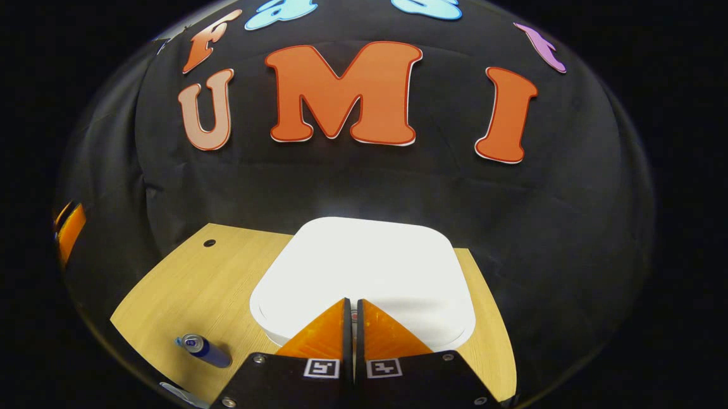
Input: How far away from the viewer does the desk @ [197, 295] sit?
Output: About 33.0 cm.
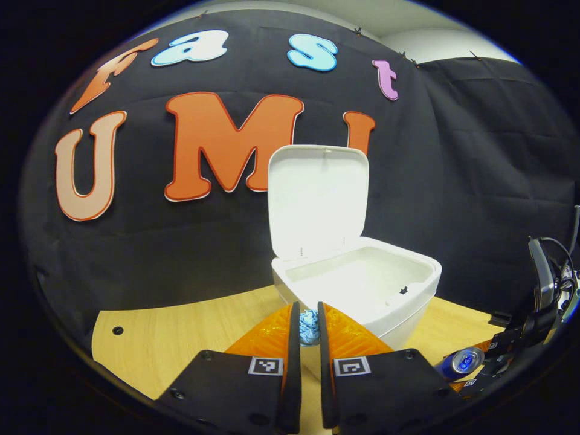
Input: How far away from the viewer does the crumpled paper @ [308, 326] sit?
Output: About 11.5 cm.
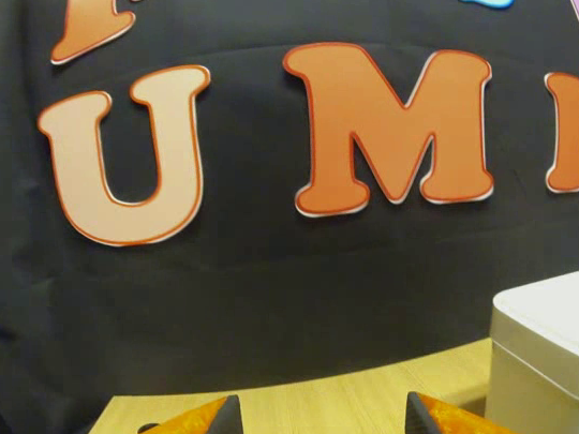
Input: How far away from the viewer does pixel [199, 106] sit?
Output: About 47.8 cm.
